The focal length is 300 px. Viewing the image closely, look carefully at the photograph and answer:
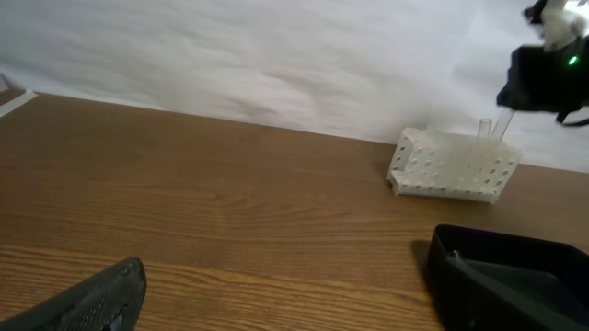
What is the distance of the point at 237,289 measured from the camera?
28.9 centimetres

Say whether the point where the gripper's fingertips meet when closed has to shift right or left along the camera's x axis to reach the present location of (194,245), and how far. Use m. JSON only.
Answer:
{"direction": "left", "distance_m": 0.103}

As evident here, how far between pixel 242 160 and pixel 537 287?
0.425 metres

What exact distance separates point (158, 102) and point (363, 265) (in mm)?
520

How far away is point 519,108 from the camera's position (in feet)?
1.097

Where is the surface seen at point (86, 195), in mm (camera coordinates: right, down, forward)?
(-254, 37, 372)

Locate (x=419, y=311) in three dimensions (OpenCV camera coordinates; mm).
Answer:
(131, 145, 296)

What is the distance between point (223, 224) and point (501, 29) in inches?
23.04

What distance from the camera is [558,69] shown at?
30.9cm

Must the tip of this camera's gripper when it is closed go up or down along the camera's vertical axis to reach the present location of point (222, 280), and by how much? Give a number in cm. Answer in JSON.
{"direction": "down", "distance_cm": 7.8}

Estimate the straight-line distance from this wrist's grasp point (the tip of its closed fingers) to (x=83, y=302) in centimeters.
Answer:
5.6

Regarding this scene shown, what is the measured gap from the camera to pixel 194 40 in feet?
1.840

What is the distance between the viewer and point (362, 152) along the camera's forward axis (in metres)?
0.597

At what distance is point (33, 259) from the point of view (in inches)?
11.21

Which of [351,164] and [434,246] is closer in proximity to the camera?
[434,246]

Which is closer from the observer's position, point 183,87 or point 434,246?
point 434,246

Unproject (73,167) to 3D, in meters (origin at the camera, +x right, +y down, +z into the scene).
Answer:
(-0.304, 0.002, 0.418)

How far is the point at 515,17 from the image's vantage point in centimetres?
52.1

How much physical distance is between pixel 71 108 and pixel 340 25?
54.1 cm

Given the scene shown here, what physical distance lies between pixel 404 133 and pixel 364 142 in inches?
6.70

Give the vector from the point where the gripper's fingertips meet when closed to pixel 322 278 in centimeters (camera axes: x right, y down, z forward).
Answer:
(3.6, 8.3, 21.9)

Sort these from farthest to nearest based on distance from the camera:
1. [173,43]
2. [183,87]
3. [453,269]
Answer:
[183,87]
[173,43]
[453,269]

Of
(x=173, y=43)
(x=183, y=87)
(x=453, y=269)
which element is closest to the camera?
(x=453, y=269)

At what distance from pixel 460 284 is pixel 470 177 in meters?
0.455

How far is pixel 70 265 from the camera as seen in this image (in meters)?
0.285

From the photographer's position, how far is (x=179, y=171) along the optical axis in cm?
44.8

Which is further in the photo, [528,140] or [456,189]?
[528,140]
